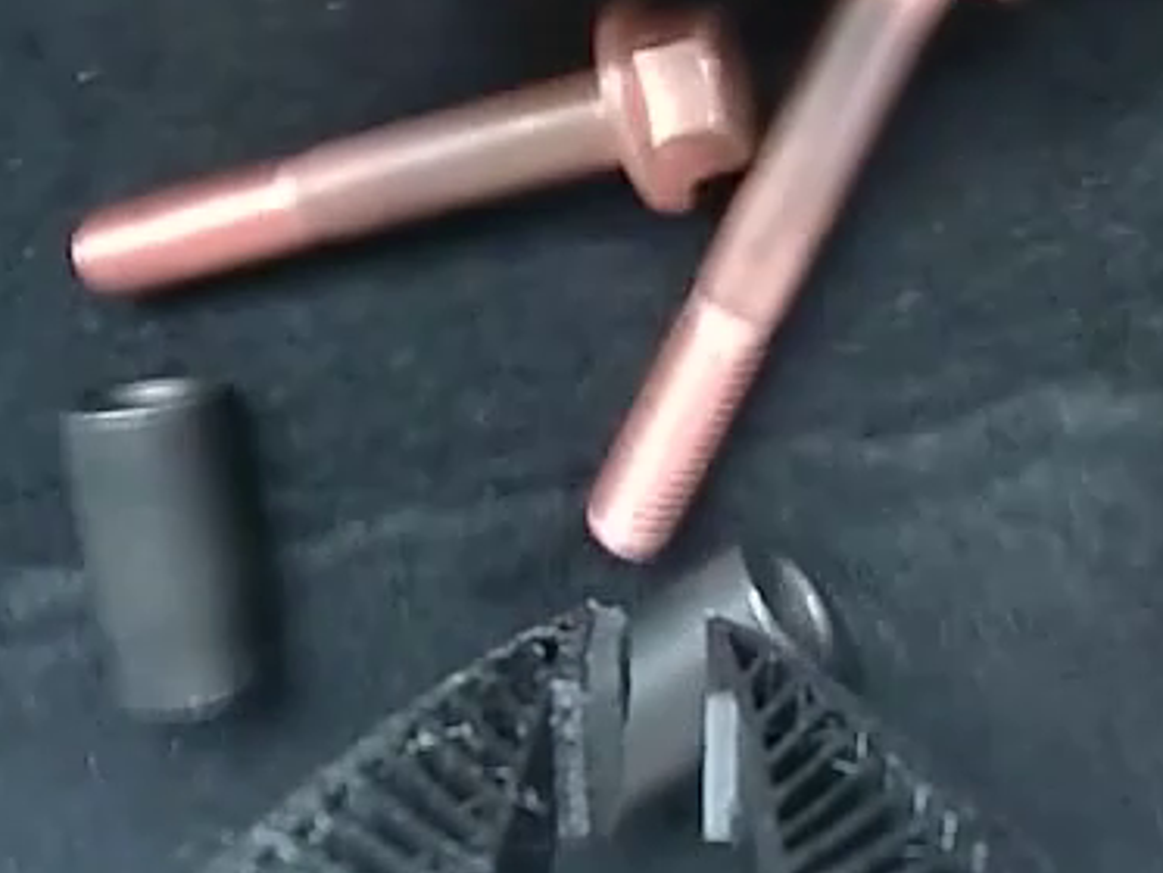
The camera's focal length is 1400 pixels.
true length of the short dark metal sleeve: 39 millimetres
